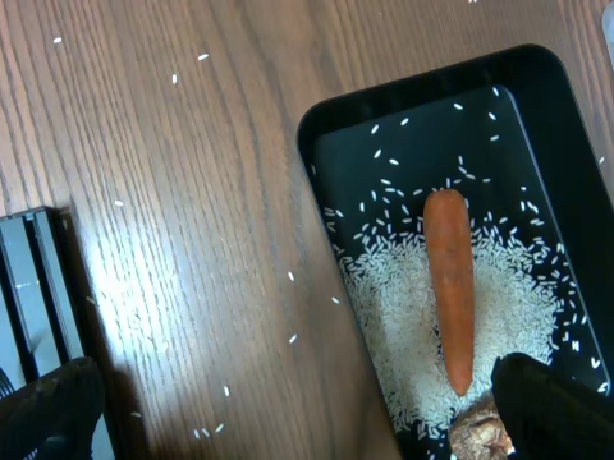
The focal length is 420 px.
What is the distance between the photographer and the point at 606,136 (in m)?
0.315

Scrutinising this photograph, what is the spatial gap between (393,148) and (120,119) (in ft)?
0.593

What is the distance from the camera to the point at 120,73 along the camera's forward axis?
0.871 ft

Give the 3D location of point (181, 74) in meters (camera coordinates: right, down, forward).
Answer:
(-0.083, -0.102, 0.271)

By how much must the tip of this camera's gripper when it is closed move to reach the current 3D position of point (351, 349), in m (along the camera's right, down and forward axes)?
(0.032, 0.045, 0.181)

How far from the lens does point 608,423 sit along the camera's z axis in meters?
0.064

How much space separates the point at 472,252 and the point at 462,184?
4.8 cm

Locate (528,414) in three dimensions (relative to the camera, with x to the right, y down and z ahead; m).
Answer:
(0.045, 0.037, 0.084)

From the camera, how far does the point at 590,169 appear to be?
0.882 ft

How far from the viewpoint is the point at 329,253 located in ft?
0.910

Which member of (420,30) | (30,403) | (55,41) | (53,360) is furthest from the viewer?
(420,30)

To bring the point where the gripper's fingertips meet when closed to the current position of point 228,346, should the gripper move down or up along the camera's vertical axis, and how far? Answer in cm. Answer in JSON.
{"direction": "down", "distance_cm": 4.1}

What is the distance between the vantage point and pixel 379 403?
0.903ft

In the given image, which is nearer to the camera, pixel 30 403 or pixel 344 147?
pixel 30 403

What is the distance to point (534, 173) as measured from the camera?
30.1cm

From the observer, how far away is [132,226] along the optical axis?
0.855 feet

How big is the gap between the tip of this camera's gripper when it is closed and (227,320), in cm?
17.9

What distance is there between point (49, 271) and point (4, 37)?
0.153m

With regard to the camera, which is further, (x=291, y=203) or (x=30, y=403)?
(x=291, y=203)

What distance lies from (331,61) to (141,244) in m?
0.177

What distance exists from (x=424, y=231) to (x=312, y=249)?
0.073m

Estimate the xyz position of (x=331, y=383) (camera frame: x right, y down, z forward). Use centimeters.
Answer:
(1.6, 10.1, 27.3)

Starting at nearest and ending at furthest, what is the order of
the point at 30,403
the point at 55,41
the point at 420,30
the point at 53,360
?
the point at 30,403
the point at 53,360
the point at 55,41
the point at 420,30

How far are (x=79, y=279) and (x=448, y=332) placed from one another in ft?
0.767

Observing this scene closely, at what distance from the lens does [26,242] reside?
23.3 cm

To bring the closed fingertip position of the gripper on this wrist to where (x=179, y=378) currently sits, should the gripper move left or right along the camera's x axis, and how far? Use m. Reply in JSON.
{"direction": "left", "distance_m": 0.077}

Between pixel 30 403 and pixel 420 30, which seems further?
pixel 420 30
